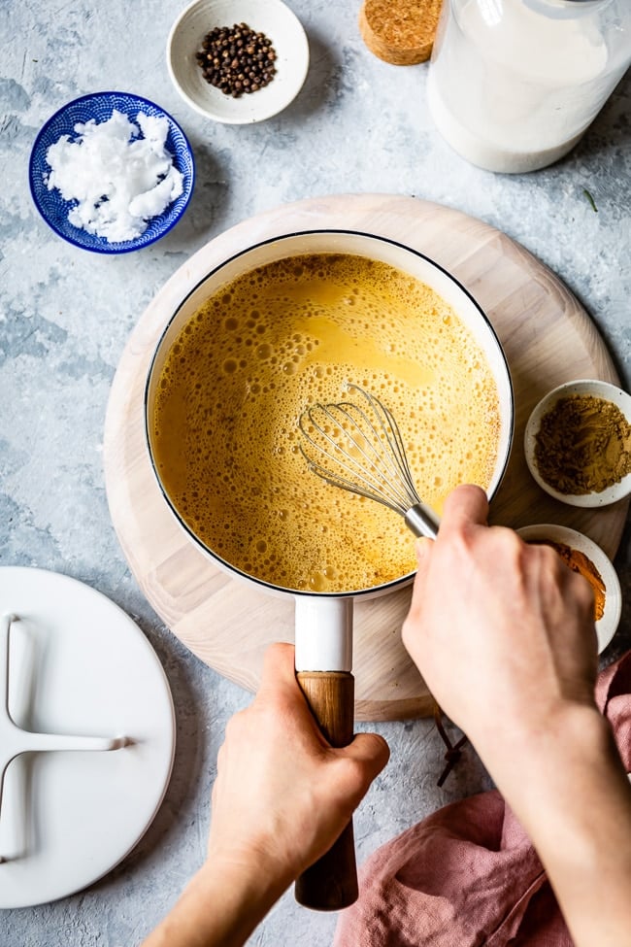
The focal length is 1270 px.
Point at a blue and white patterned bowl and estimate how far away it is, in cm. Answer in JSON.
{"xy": [102, 114], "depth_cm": 76.1}
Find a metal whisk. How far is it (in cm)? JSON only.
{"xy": [364, 456], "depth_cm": 68.8}
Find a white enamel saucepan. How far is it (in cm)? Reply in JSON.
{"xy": [329, 609], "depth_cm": 60.1}
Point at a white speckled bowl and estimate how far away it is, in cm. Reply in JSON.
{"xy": [600, 564], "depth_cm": 68.7}
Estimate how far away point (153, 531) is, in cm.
70.2
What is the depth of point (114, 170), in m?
0.745
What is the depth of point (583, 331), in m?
0.712
